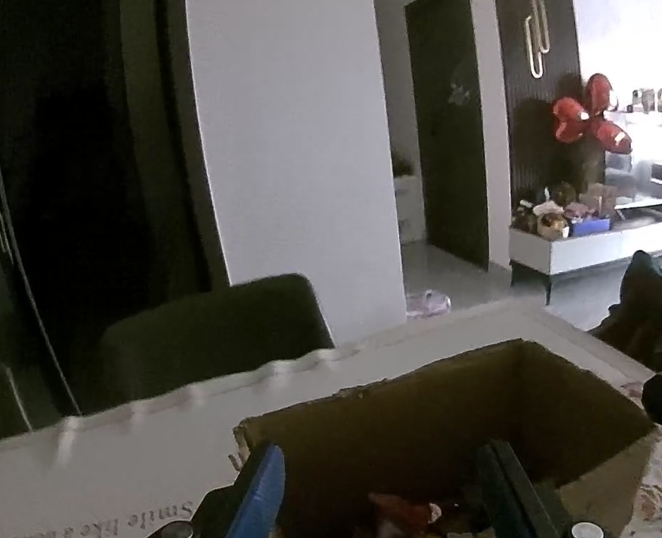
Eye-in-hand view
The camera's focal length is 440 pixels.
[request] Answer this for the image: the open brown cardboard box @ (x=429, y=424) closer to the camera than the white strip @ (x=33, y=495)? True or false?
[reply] True
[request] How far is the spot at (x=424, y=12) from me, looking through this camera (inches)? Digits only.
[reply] 115
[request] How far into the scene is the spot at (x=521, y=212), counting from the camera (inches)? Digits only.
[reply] 97
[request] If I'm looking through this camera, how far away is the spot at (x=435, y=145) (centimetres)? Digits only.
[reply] 330
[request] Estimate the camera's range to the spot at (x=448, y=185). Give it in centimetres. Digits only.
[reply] 322
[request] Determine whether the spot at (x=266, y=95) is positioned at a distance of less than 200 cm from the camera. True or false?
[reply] True
